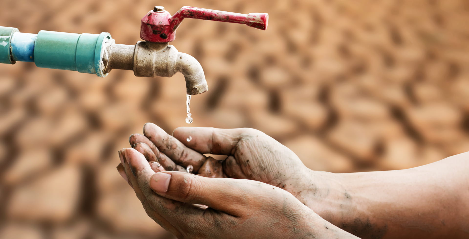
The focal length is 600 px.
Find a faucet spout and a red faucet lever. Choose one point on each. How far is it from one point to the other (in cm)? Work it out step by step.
Faucet spout: at (157, 63), depth ≈ 49.1 cm
Red faucet lever: at (169, 23), depth ≈ 47.9 cm
Difference in the image plane ≈ 3.3 cm
Depth difference = 49.1 − 47.9 = 1.2 cm
Total distance = √(difference in the image plane² + depth difference²) = √(3.3² + 1.2²) = 3.5 cm
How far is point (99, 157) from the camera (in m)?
0.71
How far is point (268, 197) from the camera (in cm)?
50.6
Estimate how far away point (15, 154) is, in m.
0.70
